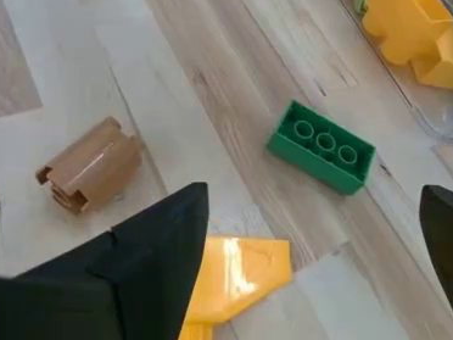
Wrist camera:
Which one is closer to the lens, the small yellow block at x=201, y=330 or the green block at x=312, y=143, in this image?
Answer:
Closer: the small yellow block
